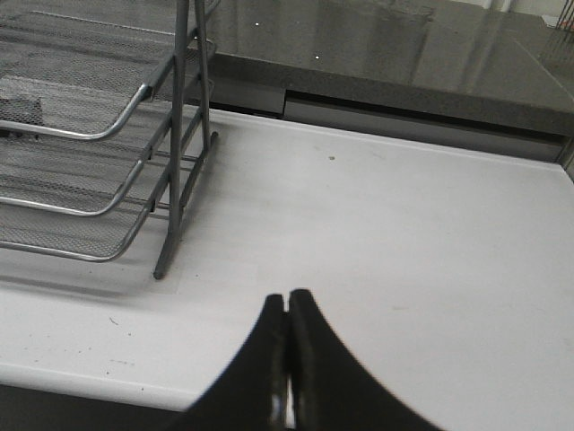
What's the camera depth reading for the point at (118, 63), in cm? roughly 42.9 centimeters
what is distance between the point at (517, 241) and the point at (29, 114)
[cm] roughly 55.1 centimeters
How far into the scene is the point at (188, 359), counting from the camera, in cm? roughly 37.9 centimeters
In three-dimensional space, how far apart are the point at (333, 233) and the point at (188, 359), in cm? roughly 22.6 centimeters
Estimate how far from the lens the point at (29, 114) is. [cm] roughly 34.3 centimeters
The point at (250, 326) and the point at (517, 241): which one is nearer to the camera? the point at (250, 326)
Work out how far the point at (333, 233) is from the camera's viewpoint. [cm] roughly 52.7 centimeters
